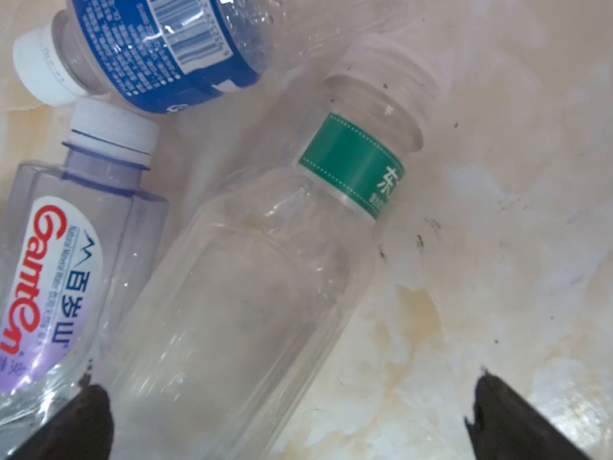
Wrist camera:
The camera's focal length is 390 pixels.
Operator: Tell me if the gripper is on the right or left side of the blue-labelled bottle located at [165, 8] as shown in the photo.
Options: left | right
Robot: right
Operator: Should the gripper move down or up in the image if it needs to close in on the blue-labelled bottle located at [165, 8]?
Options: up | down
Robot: up
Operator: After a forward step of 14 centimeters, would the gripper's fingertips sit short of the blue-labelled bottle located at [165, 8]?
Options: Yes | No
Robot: No
